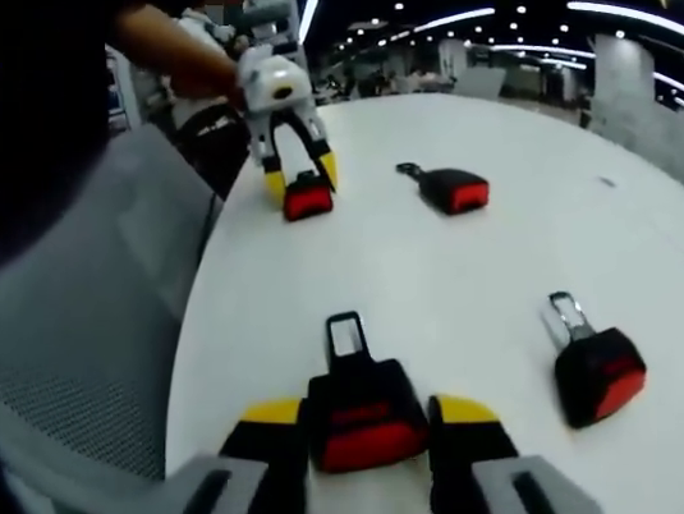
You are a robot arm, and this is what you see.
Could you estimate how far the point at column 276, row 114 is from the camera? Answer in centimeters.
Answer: approximately 30.7 centimeters
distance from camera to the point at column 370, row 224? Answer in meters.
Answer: approximately 0.256 meters
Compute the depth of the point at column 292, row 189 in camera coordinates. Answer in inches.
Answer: approximately 11.2 inches
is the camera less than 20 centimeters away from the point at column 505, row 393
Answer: yep
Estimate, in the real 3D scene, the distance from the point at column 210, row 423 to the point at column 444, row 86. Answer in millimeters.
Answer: approximately 5627 millimeters
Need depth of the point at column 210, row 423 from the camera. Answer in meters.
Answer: approximately 0.123 meters
